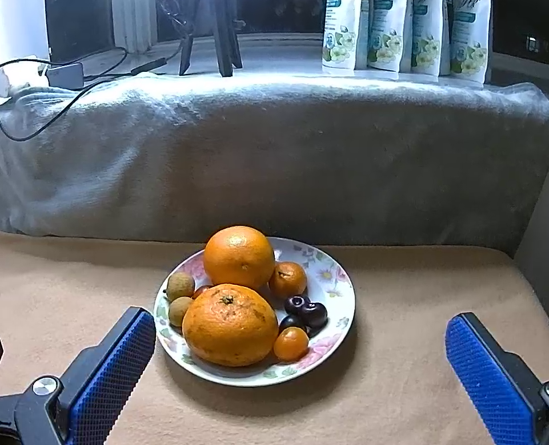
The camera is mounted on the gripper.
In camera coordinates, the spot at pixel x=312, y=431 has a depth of 22.2cm.
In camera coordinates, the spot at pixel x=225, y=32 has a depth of 37.9cm.
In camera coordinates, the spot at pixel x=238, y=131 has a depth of 32.2cm.
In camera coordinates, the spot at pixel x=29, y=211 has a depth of 38.9cm.
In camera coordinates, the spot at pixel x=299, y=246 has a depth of 36.2cm.
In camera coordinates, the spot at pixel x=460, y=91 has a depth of 29.3cm.
